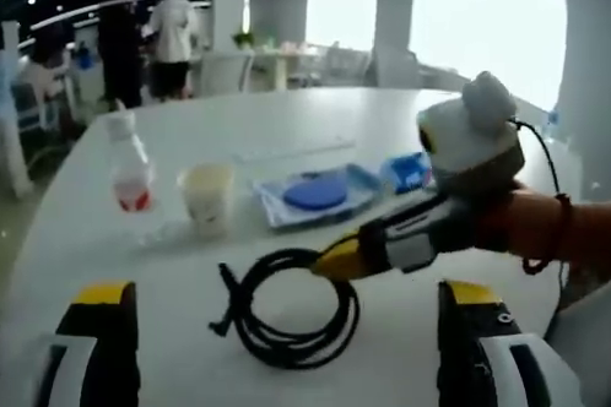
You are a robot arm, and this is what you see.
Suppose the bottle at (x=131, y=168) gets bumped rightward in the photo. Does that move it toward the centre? Yes.
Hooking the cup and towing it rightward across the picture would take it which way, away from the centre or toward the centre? Toward the centre.
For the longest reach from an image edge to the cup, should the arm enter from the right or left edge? Right.
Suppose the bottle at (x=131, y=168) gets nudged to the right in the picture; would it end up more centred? Yes.
